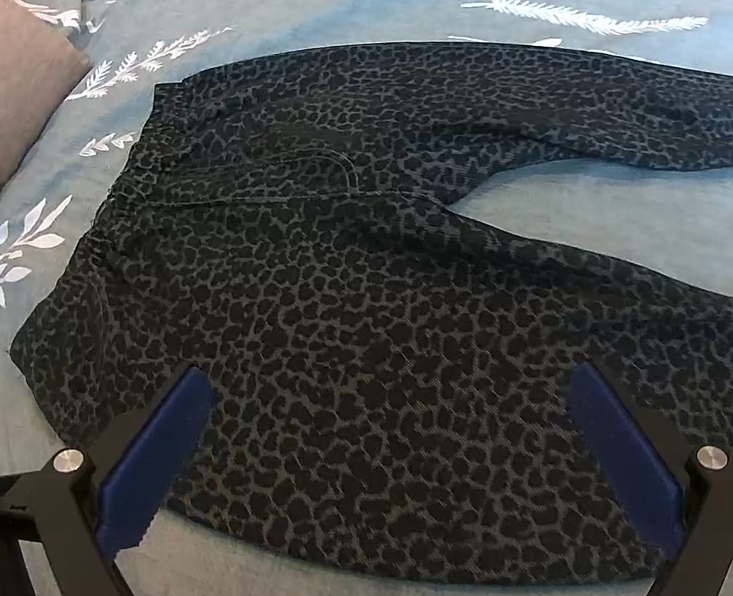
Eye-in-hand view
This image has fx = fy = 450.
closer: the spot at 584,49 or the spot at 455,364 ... The spot at 455,364
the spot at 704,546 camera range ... 45mm
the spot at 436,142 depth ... 307mm
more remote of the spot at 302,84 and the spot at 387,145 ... The spot at 302,84
